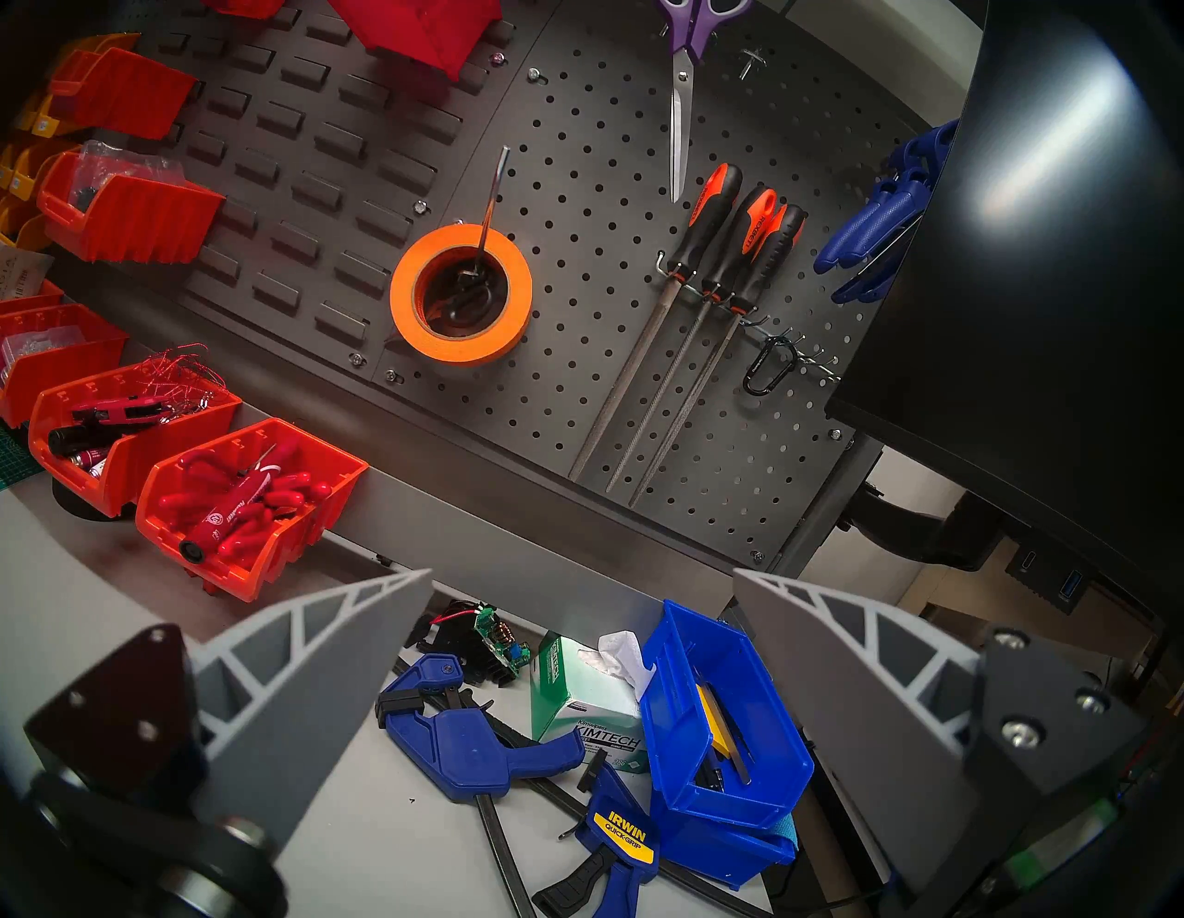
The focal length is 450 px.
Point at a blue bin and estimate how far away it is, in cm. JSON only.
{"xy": [705, 658], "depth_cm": 47.5}
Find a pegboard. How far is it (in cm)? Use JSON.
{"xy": [322, 138], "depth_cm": 36.2}
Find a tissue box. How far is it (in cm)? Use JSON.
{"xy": [585, 699], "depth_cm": 39.3}
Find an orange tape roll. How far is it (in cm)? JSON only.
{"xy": [441, 250], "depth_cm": 35.5}
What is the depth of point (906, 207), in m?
0.29
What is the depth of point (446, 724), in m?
0.35
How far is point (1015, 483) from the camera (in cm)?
18.2
